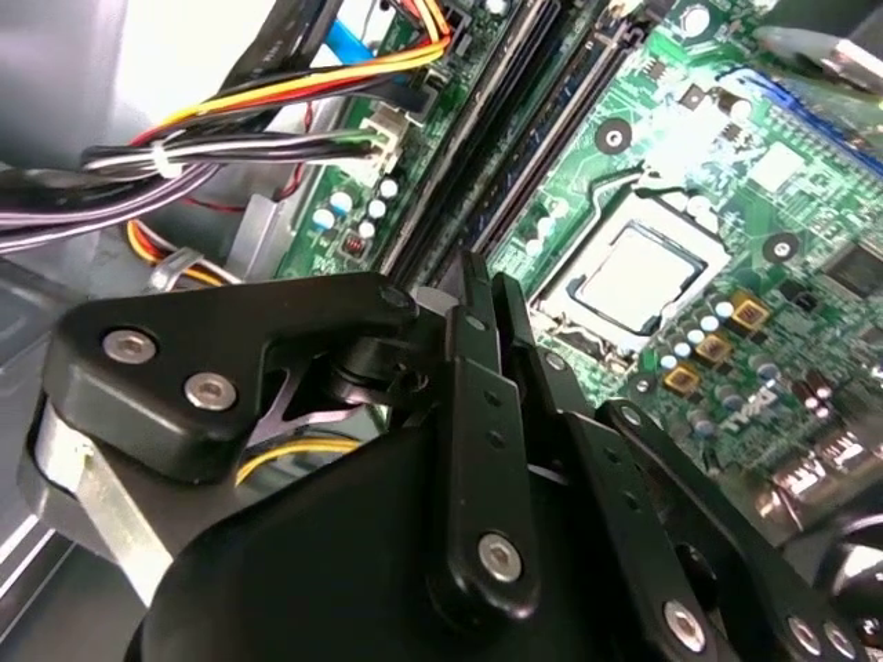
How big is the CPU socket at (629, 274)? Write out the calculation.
Real size ≈ 6.1 cm
Opposite edges: (573, 336), (685, 215)
Apparent size = √((685 − 573)² + (336 − 215)²) = 165 px
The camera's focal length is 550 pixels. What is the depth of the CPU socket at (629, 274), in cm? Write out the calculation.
Distance from the camera = focal length × real size ÷ apparent size = 550 × 6.1 ÷ 165 = 20.3 cm
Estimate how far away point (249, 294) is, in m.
0.096
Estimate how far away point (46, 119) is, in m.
0.216
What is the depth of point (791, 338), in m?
0.215
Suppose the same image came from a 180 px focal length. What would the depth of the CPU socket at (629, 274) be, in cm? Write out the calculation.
Distance from the camera = focal length × real size ÷ apparent size = 180 × 6.1 ÷ 165 = 6.7 cm
